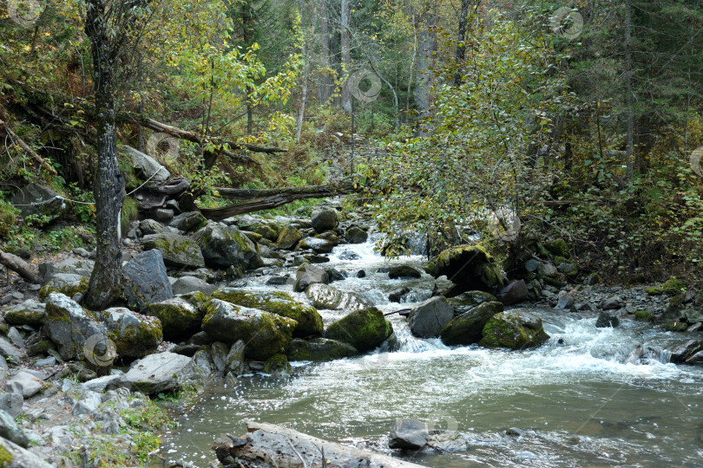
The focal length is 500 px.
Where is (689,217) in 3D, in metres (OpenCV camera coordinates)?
(7.36, -0.35, 10.84)

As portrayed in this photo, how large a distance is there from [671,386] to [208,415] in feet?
20.6

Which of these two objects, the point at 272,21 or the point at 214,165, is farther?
the point at 272,21

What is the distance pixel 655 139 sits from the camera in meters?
12.9

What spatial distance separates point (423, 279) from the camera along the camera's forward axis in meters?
13.2

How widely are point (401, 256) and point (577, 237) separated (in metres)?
6.01

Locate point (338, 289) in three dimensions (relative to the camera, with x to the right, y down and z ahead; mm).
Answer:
(-309, 1267, 11461)

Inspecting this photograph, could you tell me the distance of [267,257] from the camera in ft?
49.0

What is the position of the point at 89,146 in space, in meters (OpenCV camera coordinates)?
(-6.60, -2.20, 12.58)

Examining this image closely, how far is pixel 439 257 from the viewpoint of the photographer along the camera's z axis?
39.1 ft

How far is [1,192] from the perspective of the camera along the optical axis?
10.1 metres

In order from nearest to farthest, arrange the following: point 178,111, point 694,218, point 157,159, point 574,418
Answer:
1. point 574,418
2. point 694,218
3. point 157,159
4. point 178,111

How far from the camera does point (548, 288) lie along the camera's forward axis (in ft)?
39.3

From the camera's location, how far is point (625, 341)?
8.86 metres

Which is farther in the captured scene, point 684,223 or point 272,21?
point 272,21

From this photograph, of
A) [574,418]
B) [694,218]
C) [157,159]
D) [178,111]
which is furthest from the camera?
[178,111]

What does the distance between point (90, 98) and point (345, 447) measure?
11418 millimetres

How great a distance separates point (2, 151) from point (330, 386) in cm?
842

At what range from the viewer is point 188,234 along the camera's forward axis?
14305 millimetres

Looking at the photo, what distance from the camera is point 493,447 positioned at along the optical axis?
522cm

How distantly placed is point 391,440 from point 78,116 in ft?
33.0

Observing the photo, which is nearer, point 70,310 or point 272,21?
point 70,310

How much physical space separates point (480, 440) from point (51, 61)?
39.2 feet
